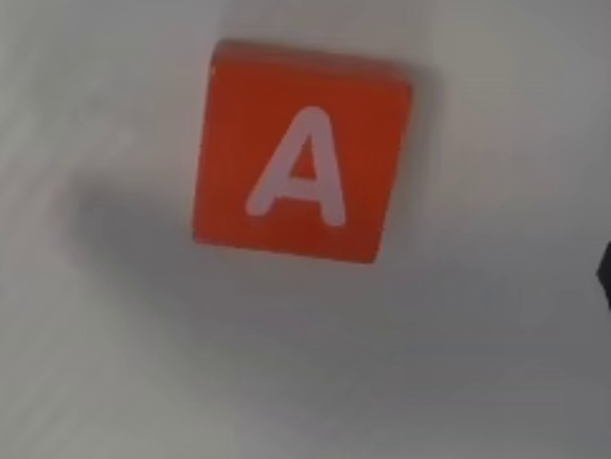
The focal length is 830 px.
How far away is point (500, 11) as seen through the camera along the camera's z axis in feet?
0.444

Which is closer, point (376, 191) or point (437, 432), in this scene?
point (376, 191)

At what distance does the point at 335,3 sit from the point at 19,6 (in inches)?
1.99

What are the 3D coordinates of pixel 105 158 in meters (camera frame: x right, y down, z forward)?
(-0.035, -0.012, 0.141)

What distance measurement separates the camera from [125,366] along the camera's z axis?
0.513 ft

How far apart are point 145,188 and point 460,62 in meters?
0.057

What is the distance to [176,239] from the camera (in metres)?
0.147

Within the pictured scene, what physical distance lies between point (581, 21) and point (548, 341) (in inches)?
2.30

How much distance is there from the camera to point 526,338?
159mm

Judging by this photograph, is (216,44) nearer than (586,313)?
Yes

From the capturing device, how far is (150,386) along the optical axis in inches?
6.24

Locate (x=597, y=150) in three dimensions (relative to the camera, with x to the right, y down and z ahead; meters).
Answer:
(0.049, -0.013, 0.145)

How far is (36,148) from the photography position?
5.48 inches

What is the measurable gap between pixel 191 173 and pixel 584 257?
72 millimetres

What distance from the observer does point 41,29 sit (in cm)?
13.2

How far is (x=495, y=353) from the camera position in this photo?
15.9 centimetres

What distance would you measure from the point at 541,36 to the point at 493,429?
7.6cm

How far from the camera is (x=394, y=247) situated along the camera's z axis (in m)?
0.150

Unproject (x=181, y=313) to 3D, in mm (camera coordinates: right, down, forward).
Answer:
(-24, 16, 153)

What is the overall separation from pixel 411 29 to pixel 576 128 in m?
0.033

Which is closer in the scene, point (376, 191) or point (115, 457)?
point (376, 191)
